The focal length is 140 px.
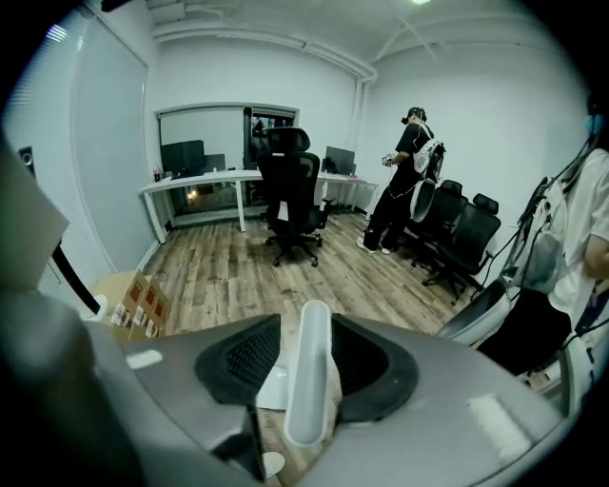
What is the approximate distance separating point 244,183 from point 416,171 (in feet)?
8.547

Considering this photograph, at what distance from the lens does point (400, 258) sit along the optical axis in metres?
1.699

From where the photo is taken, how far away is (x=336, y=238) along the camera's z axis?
198.8cm

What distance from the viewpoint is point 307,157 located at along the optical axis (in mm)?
820

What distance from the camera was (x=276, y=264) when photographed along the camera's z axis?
4.518 feet

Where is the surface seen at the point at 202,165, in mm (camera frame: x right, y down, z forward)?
(-1373, -1079, 1571)

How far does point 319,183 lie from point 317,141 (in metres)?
0.748

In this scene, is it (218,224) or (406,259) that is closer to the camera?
(406,259)

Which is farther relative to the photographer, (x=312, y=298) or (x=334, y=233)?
(x=334, y=233)

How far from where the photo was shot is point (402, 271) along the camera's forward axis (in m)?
1.473

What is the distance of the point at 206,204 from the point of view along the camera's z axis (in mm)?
2506

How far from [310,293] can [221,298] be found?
2.366ft

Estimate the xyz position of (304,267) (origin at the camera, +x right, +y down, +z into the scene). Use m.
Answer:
(0.004, 0.230, 1.410)

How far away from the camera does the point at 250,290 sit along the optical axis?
3.653ft

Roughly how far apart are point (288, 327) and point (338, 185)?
275.2cm

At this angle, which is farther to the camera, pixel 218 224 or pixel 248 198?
pixel 248 198

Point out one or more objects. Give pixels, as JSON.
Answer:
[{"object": "rounded white plastic handle", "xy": [309, 381]}]

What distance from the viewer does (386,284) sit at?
4.218ft
